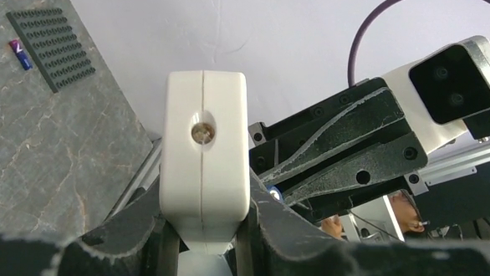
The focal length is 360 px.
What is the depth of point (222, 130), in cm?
7.8
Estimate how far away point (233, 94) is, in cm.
8.2
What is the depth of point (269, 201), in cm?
10.0
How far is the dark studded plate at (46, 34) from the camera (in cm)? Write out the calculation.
Physical size ~ 12.3 cm
Opposite edges: (32, 10), (73, 81)
Size in the image = sqrt((73 - 32)**2 + (81 - 10)**2) = 82 px
Depth = focal length * physical size / size in the image = 360 * 12.3 / 82 = 54.0 cm
